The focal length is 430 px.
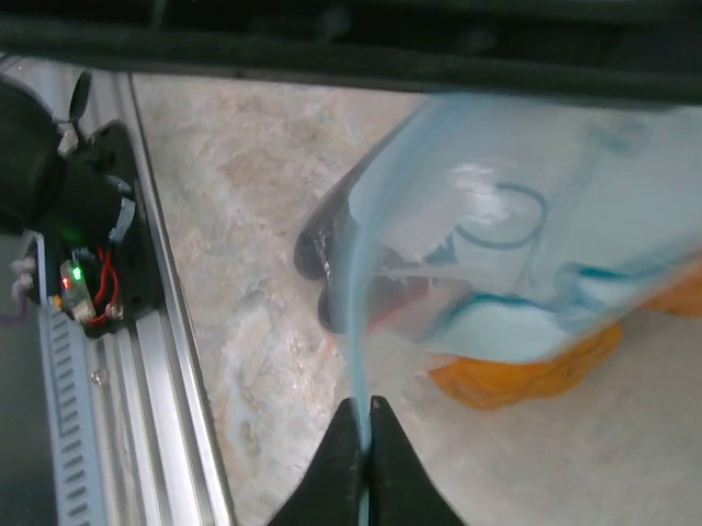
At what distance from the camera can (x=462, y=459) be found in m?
0.226

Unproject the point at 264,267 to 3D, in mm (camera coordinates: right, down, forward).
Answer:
(-64, 3, 304)

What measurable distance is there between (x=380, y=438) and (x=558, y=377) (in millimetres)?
180

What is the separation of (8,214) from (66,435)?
16.7 centimetres

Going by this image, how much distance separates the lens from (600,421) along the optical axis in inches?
8.34

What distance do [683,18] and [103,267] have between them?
372 millimetres

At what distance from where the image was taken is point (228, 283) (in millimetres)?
310

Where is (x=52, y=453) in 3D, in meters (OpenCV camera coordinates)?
(-0.224, 0.140, 0.314)

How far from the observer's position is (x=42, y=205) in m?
0.279

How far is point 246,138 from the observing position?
34.9 cm

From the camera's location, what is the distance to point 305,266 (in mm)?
293

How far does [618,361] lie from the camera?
0.217m

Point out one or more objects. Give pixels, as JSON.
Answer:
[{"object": "zipper", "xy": [358, 296]}]

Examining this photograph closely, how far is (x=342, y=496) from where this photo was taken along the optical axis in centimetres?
5.6

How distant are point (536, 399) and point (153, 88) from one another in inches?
16.56

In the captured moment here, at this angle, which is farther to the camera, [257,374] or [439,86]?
[257,374]

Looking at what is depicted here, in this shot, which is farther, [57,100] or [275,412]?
[57,100]

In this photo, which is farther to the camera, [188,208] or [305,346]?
[188,208]
